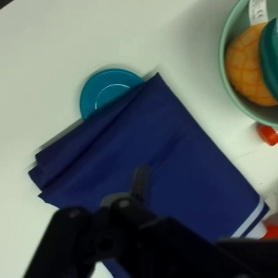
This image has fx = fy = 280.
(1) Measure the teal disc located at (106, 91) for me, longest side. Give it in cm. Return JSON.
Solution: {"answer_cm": 8.0}
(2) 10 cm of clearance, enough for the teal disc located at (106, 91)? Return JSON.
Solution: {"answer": true}
